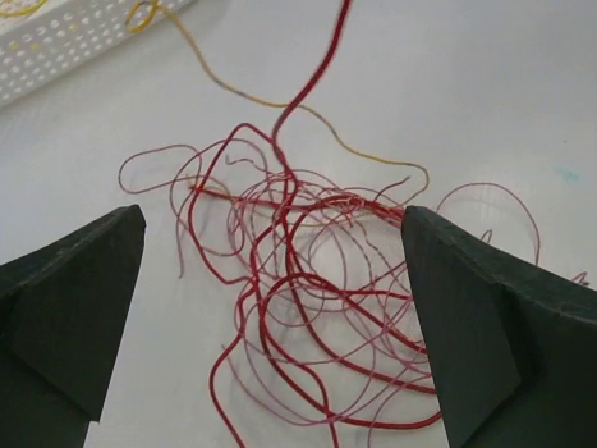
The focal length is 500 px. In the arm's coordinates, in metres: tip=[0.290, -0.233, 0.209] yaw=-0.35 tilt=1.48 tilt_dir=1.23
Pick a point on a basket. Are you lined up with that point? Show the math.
Basket: at (59, 37)
Going straight down, the gripper lands at: (315, 360)
Offset right in the picture ≈ -0.198 m
Offset up in the picture ≈ 0.241 m
Picture right, in the arm's axes = (cos(yaw), sin(yaw)) = (cos(-0.35), sin(-0.35)) = (0.939, -0.343)
Picture up, in the arm's axes = (-sin(yaw), cos(yaw)) = (0.343, 0.939)
Move = offset right × picture right + offset up × picture up = -0.198 × (0.939, -0.343) + 0.241 × (0.343, 0.939) = (-0.103, 0.294) m
Target = tip + move = (0.290, -0.233) + (-0.103, 0.294) = (0.187, 0.061) m
Length of the move = √((-0.103)² + 0.294²) = 0.312 m
Lined up (within 0.02 m)? 0.312 ≥ 0.02, so no
